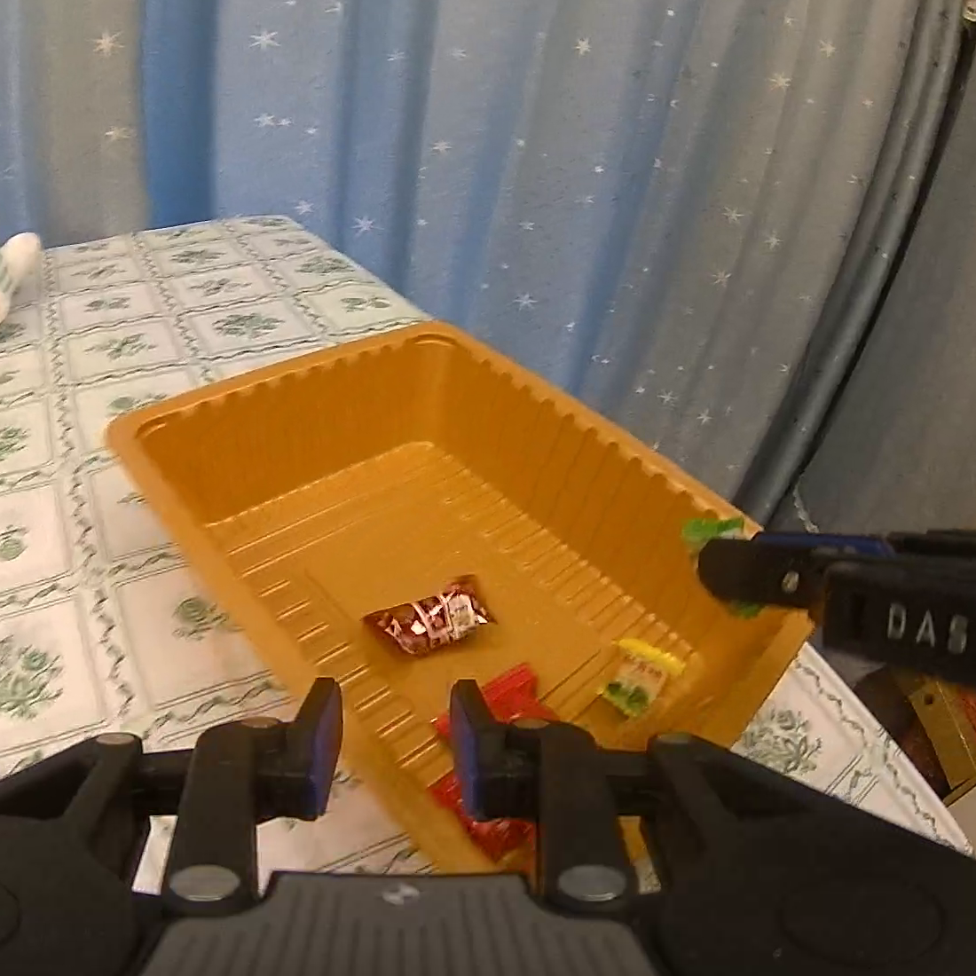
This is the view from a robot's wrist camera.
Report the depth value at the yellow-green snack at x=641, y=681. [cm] 26.6 centimetres
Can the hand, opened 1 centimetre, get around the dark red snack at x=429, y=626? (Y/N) N
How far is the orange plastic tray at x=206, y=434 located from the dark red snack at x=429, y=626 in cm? 13.7 centimetres
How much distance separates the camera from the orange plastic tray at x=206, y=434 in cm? 30.2 centimetres
